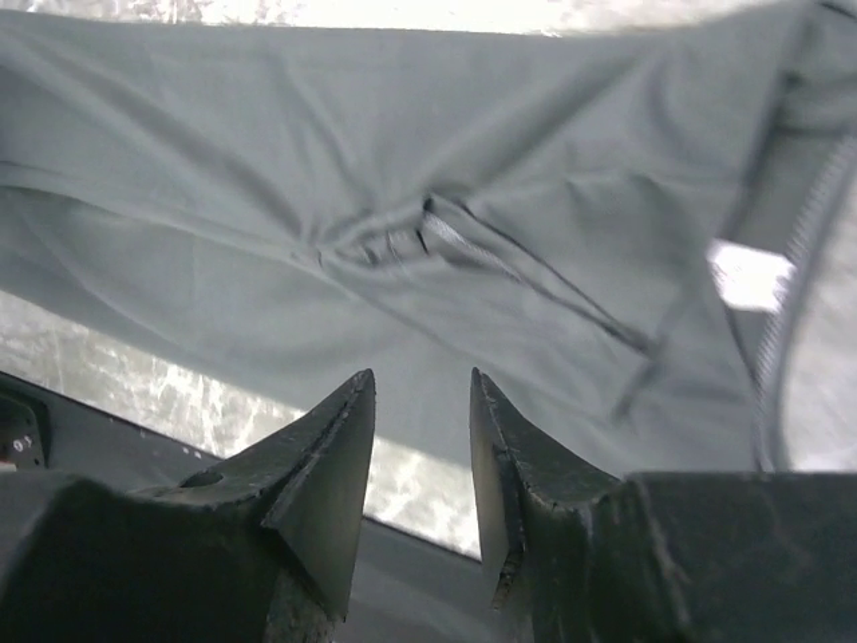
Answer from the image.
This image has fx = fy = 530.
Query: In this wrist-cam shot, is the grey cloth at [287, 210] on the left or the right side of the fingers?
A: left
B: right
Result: A: left
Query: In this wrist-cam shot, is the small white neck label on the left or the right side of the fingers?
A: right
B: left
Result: A: right
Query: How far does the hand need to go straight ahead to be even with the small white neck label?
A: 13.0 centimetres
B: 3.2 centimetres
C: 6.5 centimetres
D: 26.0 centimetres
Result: C: 6.5 centimetres
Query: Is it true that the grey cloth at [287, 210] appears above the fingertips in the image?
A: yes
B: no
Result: A: yes
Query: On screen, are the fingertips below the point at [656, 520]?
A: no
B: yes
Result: A: no
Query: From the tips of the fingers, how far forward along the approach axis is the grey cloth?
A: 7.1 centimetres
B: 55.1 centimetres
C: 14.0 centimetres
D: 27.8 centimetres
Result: C: 14.0 centimetres
